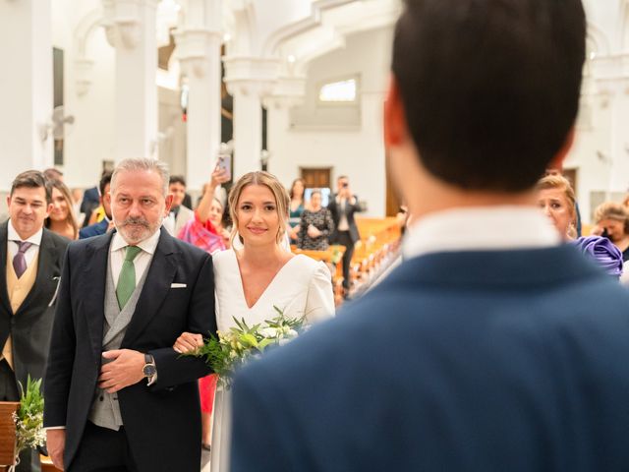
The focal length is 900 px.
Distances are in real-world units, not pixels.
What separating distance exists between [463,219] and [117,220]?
8.90 feet

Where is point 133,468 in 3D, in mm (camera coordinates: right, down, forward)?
(-668, 856, 3299)

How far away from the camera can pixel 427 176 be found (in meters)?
0.91

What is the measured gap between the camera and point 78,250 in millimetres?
3408

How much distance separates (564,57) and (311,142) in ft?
104

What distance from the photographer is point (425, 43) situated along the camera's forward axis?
872 mm

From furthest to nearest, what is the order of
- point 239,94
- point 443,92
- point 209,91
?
point 239,94
point 209,91
point 443,92

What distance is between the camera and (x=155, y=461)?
10.8 ft

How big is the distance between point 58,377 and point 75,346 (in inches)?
5.0

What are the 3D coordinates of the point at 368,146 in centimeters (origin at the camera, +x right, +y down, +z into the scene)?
(194, -326, 3250)

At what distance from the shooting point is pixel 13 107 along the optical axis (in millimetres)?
9430

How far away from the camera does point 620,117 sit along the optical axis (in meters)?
25.1

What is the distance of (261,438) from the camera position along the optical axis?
2.76 feet

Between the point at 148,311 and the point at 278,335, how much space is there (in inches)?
19.4

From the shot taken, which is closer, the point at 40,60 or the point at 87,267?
the point at 87,267

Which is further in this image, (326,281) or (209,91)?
(209,91)

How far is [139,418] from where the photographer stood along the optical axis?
3.27 meters

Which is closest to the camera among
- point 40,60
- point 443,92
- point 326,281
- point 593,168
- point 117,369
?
point 443,92

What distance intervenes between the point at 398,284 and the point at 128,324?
2.55m

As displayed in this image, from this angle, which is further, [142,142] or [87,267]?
[142,142]

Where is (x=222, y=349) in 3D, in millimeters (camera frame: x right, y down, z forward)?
(-334, 413, 3260)

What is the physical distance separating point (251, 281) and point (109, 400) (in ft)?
2.72

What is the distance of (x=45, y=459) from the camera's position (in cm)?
499
